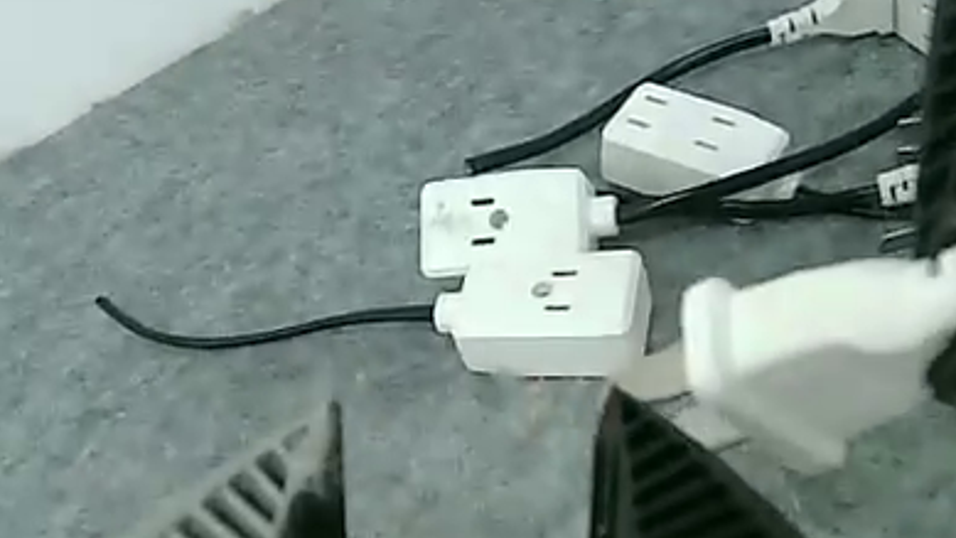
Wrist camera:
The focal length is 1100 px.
In the real world, the longest dimension of the white plug @ (527, 318) is about 58 millimeters.
The white plug @ (527, 318) is approximately 31 millimeters in width.
The overall length of the white rectangular plastic outlet socket @ (669, 141) works out to 43 millimeters.
